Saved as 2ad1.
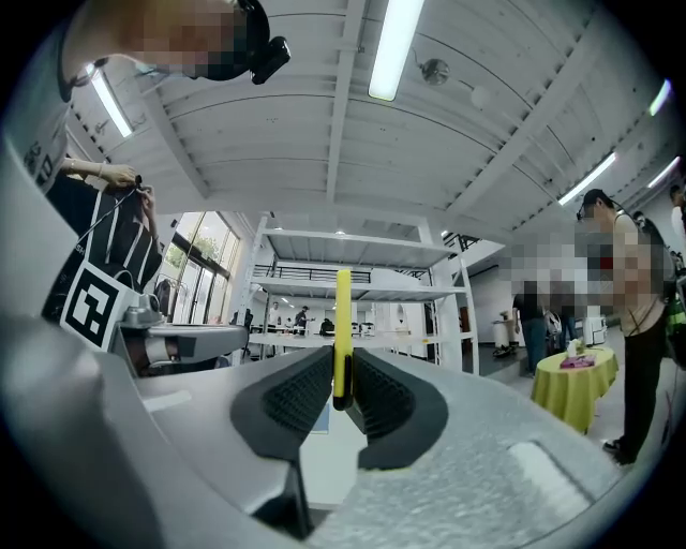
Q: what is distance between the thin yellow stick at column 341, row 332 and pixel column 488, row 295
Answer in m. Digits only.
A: 5.39
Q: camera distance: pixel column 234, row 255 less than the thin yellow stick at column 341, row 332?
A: No.
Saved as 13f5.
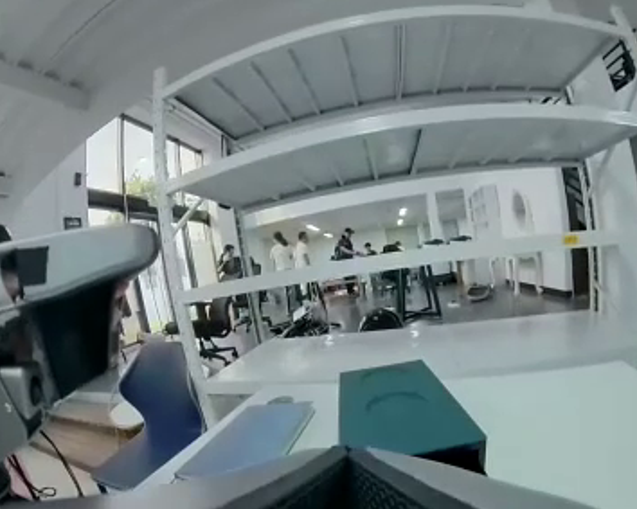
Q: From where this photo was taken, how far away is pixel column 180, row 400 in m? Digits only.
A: 1.01
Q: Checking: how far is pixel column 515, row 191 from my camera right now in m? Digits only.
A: 3.46
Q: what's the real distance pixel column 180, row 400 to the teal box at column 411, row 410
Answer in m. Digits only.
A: 1.11
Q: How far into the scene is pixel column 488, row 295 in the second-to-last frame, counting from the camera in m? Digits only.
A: 3.61
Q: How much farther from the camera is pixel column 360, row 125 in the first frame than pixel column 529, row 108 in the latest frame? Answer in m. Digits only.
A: 0.59
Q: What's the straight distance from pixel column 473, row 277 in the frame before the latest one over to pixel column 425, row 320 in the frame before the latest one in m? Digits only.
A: 2.29
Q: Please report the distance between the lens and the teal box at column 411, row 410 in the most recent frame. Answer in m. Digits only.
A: 0.27
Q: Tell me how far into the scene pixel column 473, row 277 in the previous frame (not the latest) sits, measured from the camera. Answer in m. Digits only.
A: 4.16
